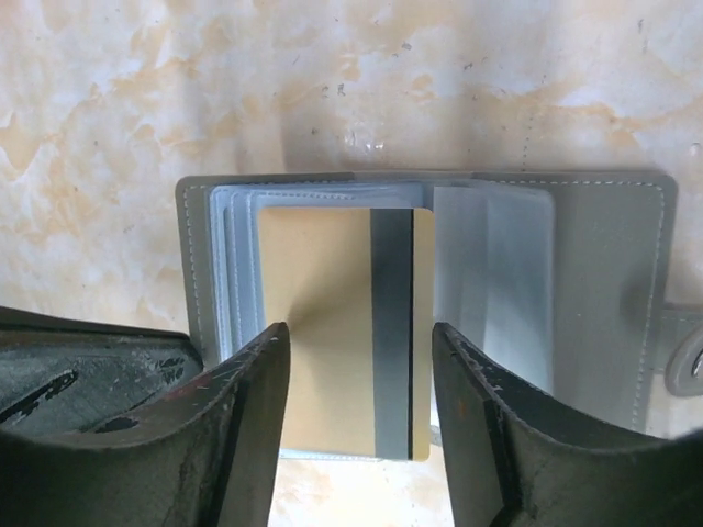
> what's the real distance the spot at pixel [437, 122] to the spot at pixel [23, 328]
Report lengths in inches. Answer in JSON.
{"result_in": 5.7}
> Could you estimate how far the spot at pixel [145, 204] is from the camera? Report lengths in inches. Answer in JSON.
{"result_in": 9.4}
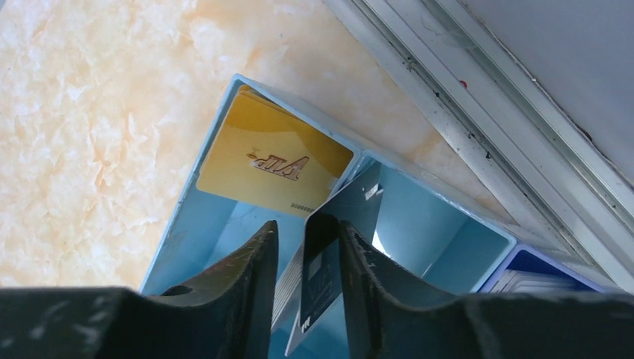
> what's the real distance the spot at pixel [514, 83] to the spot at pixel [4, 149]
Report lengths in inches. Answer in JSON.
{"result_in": 18.0}
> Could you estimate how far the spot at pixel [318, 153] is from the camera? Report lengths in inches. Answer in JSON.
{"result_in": 7.1}
